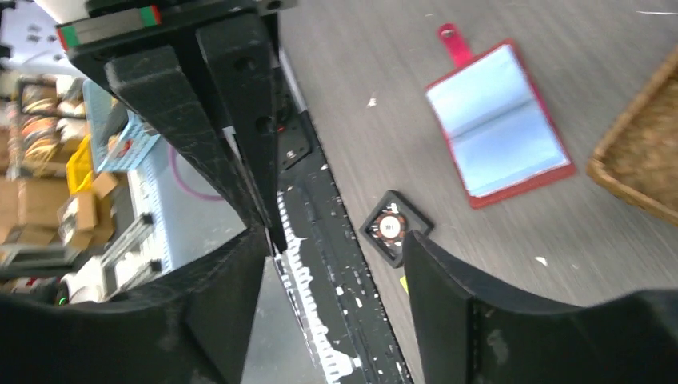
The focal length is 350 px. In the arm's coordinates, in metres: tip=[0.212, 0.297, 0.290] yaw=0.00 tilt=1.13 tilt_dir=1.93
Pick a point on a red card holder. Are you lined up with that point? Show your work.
Red card holder: pixel (500, 120)
Spot straight below the gripper: (490, 236)
Error right in the picture ≈ 0.019 m
Error up in the picture ≈ 0.121 m
Picture right, in the arm's axes = (cos(yaw), sin(yaw)) = (cos(0.00), sin(0.00)) = (1.000, 0.000)
Picture up, in the arm's axes = (-sin(yaw), cos(yaw)) = (0.000, 1.000)
Move = error right × picture right + error up × picture up = 0.019 × (1.000, 0.000) + 0.121 × (0.000, 1.000) = (0.019, 0.121) m
New position = tip + move = (0.212, 0.297) + (0.019, 0.121) = (0.231, 0.418) m
Distance to move = √(0.019² + 0.121²) = 0.122 m
Lined up (within 0.02 m)? 0.122 ≥ 0.02, so no
